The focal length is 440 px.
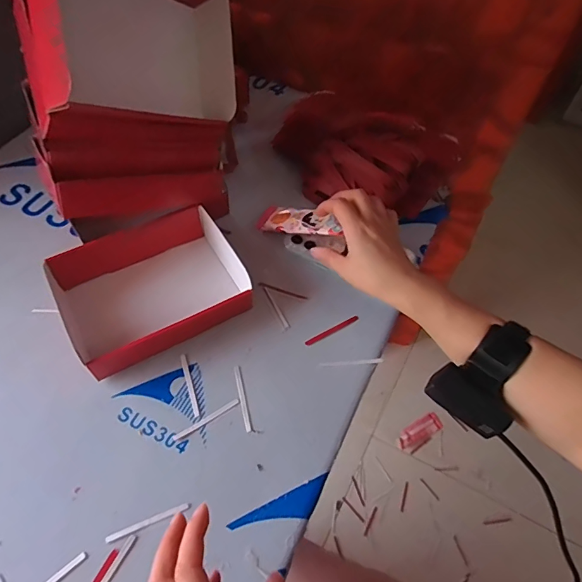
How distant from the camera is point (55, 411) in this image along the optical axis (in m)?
0.420

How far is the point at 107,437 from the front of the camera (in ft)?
1.332

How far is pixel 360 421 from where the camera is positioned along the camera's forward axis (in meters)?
1.099

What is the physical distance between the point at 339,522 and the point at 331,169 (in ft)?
2.575

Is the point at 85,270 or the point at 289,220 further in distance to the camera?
the point at 289,220

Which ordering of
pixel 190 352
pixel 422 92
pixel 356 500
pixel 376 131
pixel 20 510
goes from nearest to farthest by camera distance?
pixel 20 510
pixel 190 352
pixel 376 131
pixel 422 92
pixel 356 500

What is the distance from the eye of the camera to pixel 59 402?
42.4 cm

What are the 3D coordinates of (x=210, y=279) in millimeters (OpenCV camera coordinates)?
(-93, -13, 506)

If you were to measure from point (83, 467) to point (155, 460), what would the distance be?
0.062 meters

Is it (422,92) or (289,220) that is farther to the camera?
(422,92)

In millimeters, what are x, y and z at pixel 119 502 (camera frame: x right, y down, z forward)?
(-145, 179, 375)

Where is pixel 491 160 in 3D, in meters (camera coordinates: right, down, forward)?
(0.324, -0.210, 0.707)

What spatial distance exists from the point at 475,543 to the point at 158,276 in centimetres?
90.1

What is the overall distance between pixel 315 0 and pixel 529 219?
1200 mm

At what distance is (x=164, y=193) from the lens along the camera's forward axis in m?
0.487

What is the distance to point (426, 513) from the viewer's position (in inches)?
38.63

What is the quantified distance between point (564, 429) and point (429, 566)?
0.738 m

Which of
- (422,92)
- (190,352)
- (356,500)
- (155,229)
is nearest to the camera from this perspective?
(190,352)

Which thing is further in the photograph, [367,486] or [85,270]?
[367,486]

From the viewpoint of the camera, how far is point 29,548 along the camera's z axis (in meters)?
0.353

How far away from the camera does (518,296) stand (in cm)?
164.8

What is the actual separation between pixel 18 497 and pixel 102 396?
10.1 centimetres

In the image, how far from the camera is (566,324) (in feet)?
5.218
